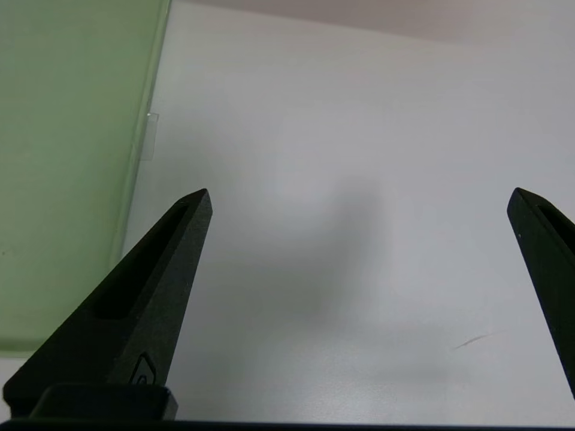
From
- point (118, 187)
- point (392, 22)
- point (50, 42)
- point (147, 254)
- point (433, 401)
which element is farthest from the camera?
point (392, 22)

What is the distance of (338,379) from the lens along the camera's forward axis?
204 millimetres

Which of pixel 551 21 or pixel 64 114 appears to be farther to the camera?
pixel 551 21

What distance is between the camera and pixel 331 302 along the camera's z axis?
216mm

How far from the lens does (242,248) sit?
22.2 centimetres

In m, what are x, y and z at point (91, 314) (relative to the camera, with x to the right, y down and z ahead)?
(-0.036, 0.019, 0.076)

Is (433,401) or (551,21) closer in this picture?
(433,401)

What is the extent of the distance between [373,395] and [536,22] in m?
0.296

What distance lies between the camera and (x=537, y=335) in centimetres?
21.4

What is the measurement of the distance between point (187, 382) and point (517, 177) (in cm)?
23.4

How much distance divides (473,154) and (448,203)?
0.040 m

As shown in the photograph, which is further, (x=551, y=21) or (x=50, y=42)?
(x=551, y=21)

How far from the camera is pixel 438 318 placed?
0.706 feet

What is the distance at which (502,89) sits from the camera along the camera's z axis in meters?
0.262

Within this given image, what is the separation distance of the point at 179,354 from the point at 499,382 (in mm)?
175

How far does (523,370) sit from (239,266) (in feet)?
0.565

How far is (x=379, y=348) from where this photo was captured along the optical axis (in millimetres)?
209

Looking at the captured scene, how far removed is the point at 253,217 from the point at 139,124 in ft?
0.290

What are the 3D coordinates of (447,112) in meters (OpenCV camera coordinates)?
(0.108, -0.070, 0.254)

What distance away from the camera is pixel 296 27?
26.6cm

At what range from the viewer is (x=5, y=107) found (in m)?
0.238

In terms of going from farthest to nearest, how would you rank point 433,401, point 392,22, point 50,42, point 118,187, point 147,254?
point 392,22
point 50,42
point 118,187
point 433,401
point 147,254

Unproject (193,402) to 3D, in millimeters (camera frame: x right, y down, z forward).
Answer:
(-47, 94, 199)
